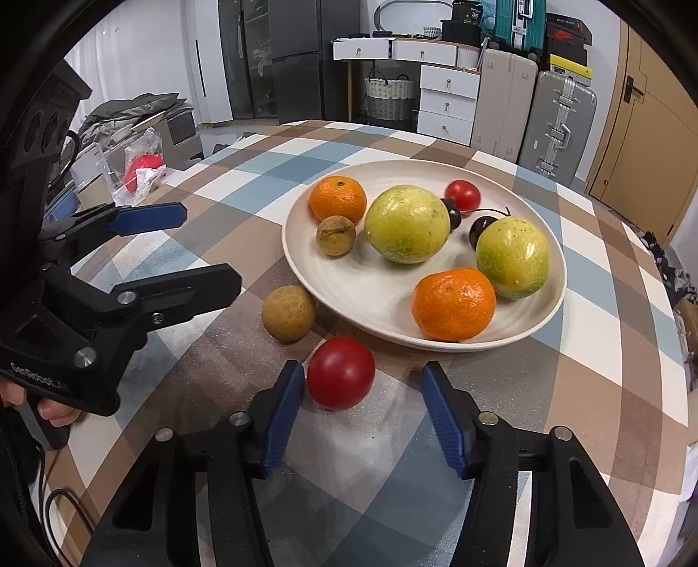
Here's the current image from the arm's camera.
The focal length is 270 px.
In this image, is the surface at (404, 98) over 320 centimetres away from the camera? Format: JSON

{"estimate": false}

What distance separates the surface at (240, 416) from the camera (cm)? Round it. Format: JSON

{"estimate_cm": 7}

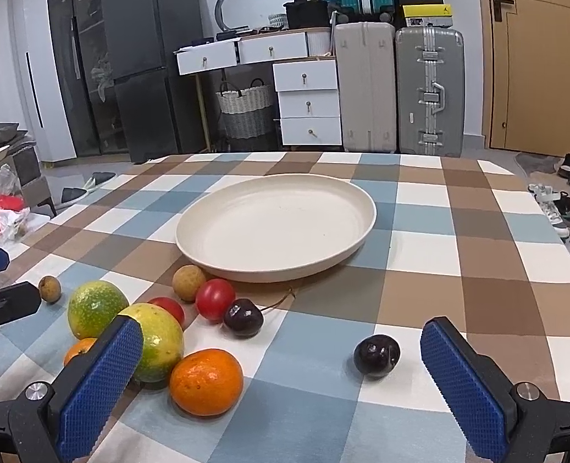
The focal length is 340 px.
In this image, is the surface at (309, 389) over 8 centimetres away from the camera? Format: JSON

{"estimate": true}

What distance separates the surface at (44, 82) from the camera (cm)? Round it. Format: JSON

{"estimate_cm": 256}

